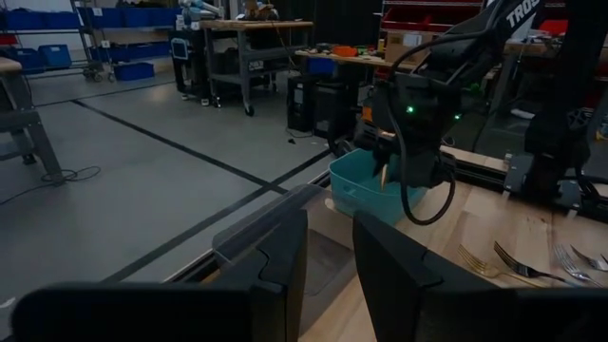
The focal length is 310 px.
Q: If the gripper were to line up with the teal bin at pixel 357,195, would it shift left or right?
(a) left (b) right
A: (b) right
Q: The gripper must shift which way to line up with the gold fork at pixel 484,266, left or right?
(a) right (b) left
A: (a) right
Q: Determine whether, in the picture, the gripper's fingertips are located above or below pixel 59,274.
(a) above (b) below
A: (a) above
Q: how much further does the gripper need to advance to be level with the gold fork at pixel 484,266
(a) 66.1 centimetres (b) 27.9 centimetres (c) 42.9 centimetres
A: (b) 27.9 centimetres
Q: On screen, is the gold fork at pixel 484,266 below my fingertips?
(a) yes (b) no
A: (a) yes
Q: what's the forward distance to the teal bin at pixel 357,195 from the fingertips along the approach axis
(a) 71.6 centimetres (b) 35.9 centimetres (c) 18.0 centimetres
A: (b) 35.9 centimetres
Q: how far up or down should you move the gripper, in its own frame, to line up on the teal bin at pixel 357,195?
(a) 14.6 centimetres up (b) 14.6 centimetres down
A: (b) 14.6 centimetres down
